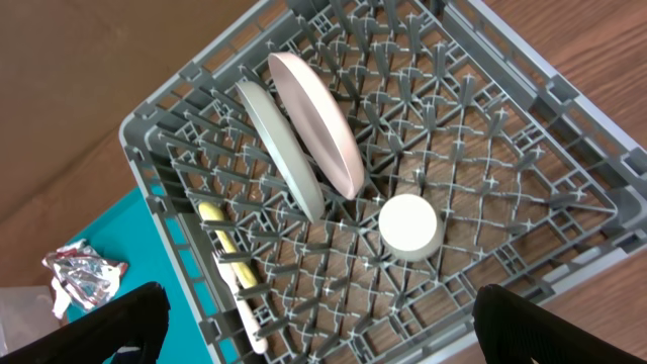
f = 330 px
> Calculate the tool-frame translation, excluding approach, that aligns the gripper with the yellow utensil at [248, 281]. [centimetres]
left 10 cm / down 24 cm
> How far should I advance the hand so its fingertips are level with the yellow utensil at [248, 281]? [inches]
11 in
